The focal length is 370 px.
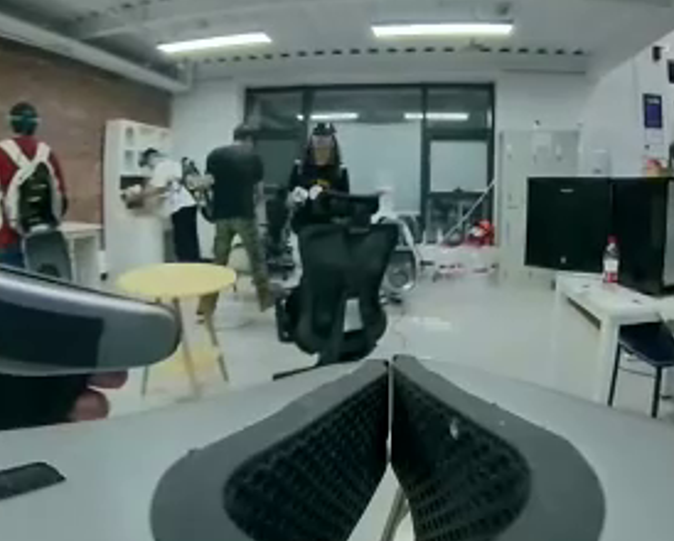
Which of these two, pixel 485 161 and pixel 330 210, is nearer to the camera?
pixel 330 210

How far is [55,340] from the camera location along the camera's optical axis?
111mm

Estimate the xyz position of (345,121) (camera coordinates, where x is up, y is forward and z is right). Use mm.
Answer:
(1907, 4539, 85)

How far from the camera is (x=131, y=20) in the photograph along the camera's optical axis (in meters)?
2.868

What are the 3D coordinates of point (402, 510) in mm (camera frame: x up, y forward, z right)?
(-420, 613, 100)

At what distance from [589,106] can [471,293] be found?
271.9 centimetres

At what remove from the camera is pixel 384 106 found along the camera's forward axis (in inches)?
172.46

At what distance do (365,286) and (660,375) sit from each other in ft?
4.776

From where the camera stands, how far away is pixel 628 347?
1.508 metres

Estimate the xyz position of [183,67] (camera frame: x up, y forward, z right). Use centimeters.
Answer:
(265.7, 446.1, -219.2)

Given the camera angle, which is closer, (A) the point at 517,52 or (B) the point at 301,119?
(A) the point at 517,52

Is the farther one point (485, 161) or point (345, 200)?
point (485, 161)

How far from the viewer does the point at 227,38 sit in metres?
2.944

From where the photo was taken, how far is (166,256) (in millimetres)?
4605

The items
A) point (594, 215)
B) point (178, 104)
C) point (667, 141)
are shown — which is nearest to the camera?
point (594, 215)

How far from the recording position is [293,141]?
472.2 cm

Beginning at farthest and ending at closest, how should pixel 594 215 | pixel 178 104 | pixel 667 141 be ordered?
1. pixel 178 104
2. pixel 667 141
3. pixel 594 215

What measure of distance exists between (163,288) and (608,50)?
461.8cm

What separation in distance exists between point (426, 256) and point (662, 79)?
3824 millimetres

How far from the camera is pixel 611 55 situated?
9.567ft

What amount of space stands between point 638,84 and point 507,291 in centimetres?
309.7

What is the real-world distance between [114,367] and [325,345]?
1721 millimetres

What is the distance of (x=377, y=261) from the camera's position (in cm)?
180.6
